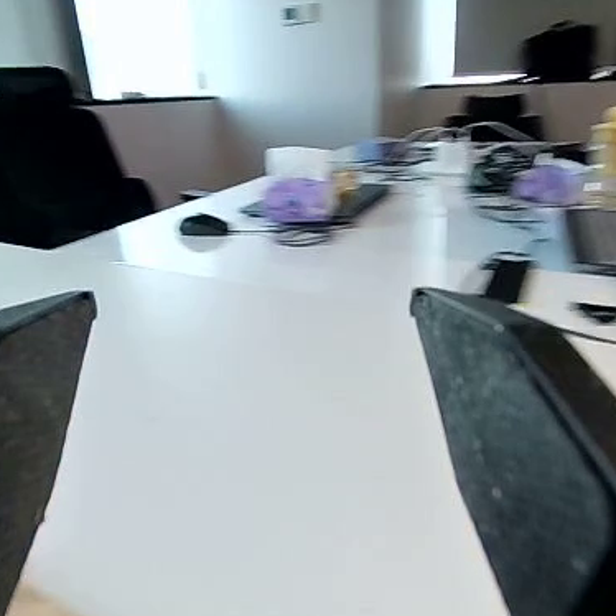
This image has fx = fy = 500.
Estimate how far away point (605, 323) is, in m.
0.500
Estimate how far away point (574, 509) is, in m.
0.056
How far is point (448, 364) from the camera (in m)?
0.086
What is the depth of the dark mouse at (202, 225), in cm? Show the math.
True span: about 8.1 cm
Opposite edges: (180, 225), (228, 225)
Span in pixels = 228 - 180 = 48 px
Depth = focal length * true span / span in pixels = 500 * 8.1 / 48 = 84.4 cm
